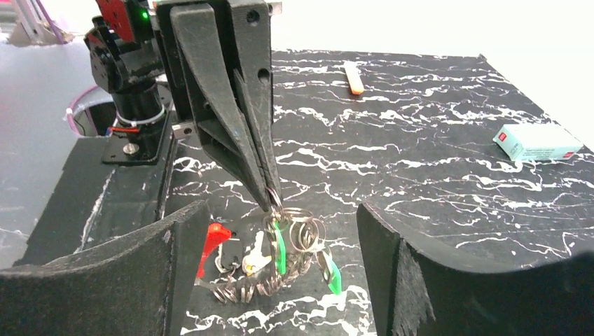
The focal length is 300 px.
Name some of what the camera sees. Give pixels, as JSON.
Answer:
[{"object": "green tag", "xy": [330, 276]}]

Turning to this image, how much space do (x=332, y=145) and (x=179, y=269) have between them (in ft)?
1.239

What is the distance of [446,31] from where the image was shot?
0.744 metres

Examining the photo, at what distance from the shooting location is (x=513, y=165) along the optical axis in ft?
1.576

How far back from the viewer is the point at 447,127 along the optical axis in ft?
1.762

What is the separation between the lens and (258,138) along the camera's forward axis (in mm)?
185

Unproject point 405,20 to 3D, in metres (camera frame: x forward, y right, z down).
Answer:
(0.711, 0.254, -0.355)

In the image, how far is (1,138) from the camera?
0.408 metres

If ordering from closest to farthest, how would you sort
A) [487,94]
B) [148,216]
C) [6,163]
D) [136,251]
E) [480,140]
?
1. [136,251]
2. [148,216]
3. [6,163]
4. [480,140]
5. [487,94]

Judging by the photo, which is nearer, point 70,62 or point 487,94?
point 70,62

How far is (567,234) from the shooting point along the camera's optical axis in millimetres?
390

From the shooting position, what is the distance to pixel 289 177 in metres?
0.412

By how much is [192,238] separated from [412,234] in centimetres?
8.4

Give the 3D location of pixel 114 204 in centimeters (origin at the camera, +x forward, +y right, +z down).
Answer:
(35.4, -21.5, 4.0)

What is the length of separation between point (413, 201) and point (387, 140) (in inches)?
4.97

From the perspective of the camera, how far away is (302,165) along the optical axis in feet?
1.413

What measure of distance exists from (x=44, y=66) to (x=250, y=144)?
0.585 metres

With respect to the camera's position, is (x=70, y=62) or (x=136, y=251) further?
(x=70, y=62)
